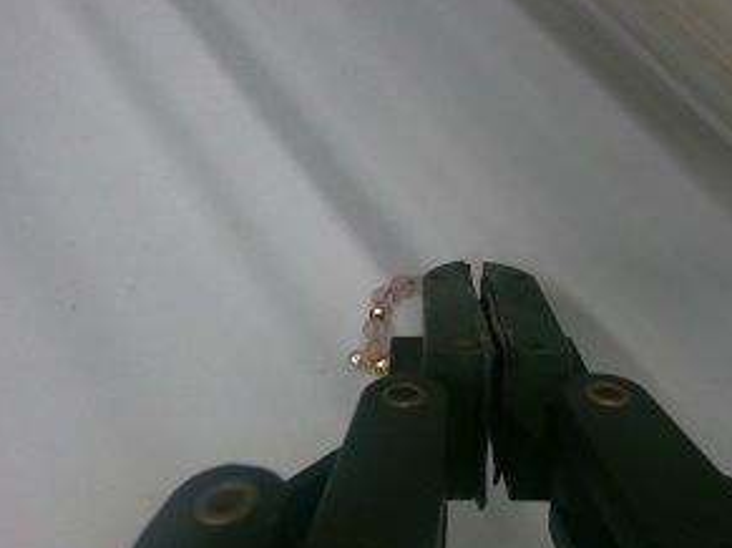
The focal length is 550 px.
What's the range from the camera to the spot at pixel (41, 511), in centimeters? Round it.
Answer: Roughly 12 centimeters from the viewpoint.
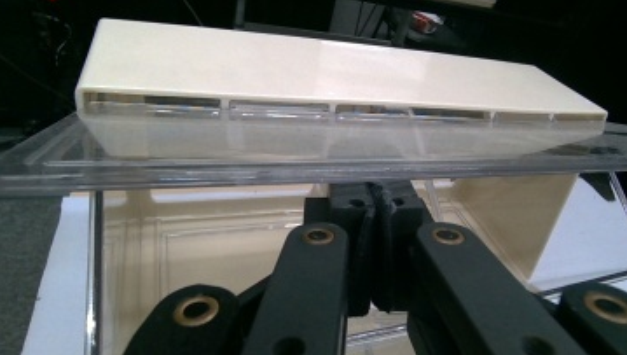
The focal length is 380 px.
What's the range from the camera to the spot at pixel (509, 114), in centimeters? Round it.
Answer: Roughly 19 centimeters from the viewpoint.
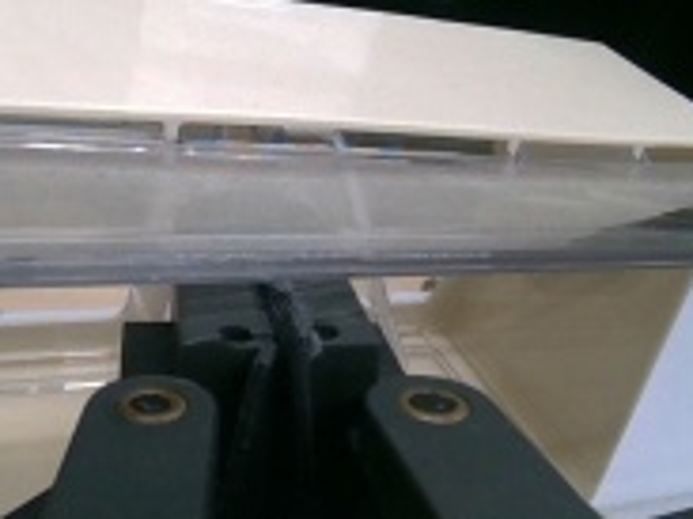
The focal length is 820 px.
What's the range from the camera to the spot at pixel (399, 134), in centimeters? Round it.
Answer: Roughly 18 centimeters from the viewpoint.
